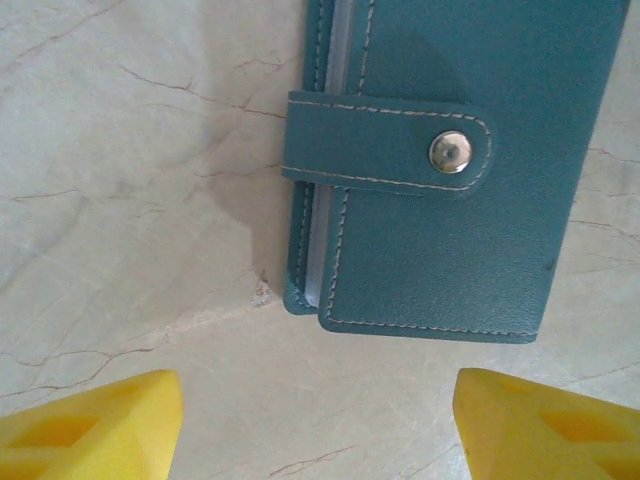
Operator: How far off is the surface at 622,424 from whoever took this picture?
Robot: 6.4 cm.
Operator: How far off is the surface at 562,75 from whoever took this picture?
Robot: 9.2 cm.
Operator: How far off is the surface at 86,431 from whoever took this picture?
Robot: 6.9 cm.
Operator: How far off is the surface at 116,405 from whoever took this picture?
Robot: 7.2 cm.
Operator: How far off is the surface at 458,346 from whoever took this picture?
Robot: 14.0 cm.
Operator: How far off is the surface at 408,293 from whoever took this picture?
Robot: 10.6 cm.
Operator: Roughly how far is the surface at 264,370 from the surface at 116,405 in the actual scene?
Robot: 6.0 cm.
Operator: How far is the surface at 86,431 to the surface at 408,293?
Robot: 7.8 cm.
